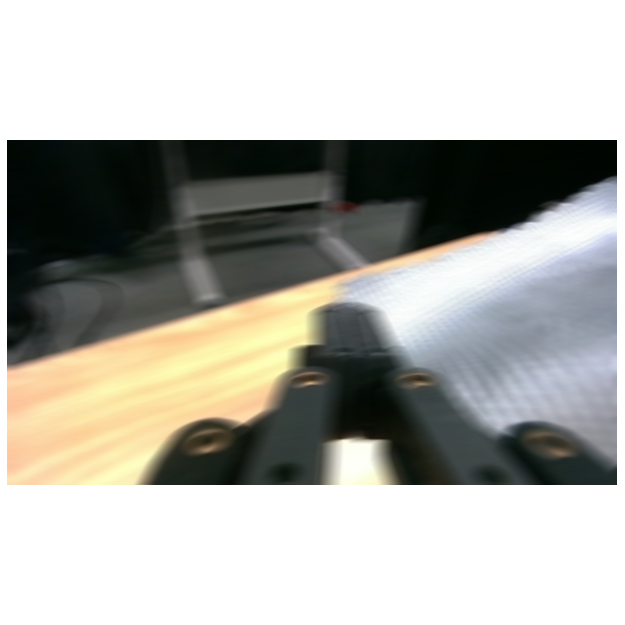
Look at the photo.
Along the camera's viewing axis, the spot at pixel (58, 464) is 0.2 meters out.
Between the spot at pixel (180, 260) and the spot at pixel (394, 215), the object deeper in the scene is the spot at pixel (394, 215).
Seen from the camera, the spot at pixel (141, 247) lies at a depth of 1.6 meters.
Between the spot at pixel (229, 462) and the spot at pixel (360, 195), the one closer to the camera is the spot at pixel (229, 462).
